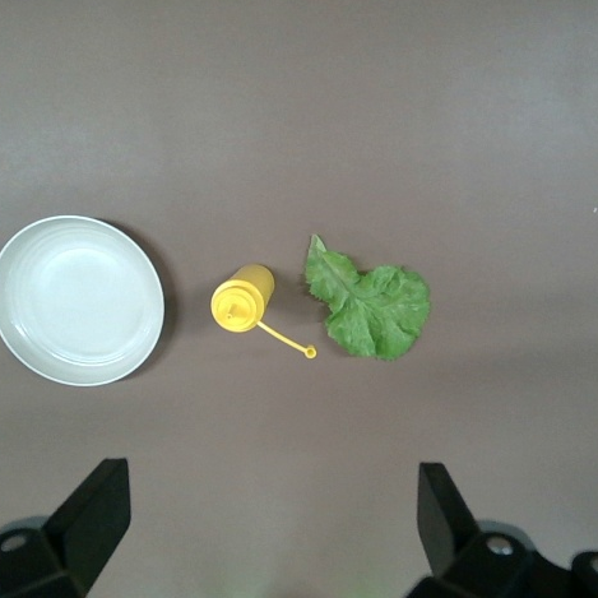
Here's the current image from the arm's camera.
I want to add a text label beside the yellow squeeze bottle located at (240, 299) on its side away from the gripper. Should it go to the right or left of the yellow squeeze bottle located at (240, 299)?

left

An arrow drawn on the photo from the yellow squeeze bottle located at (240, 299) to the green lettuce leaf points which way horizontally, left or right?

right

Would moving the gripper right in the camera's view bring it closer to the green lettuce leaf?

yes

